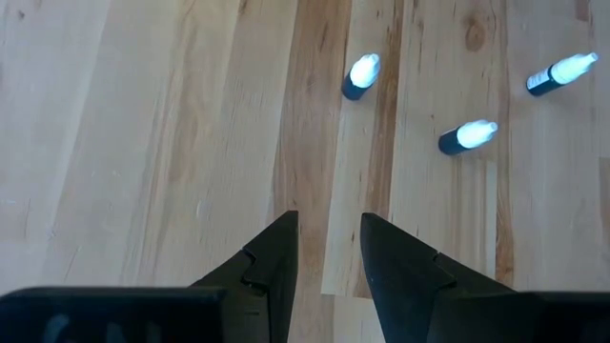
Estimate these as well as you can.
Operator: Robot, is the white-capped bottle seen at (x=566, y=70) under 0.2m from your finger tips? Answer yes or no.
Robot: No.
